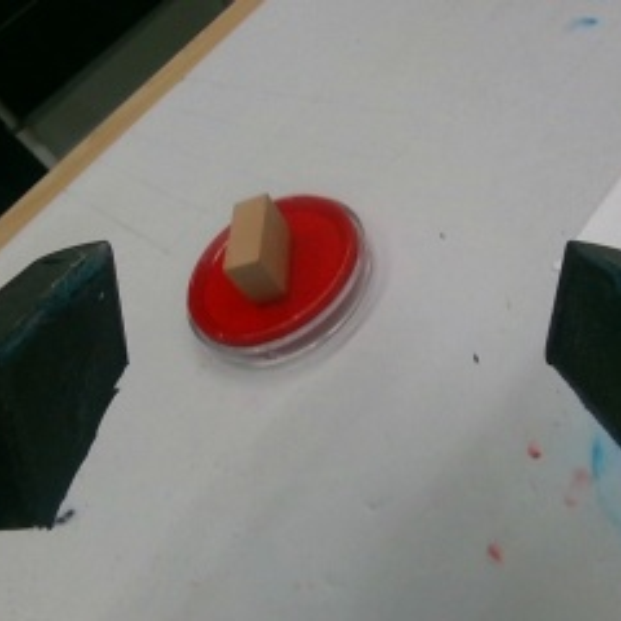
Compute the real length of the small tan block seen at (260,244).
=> 4.1cm
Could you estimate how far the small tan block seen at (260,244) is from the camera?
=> 20.0cm
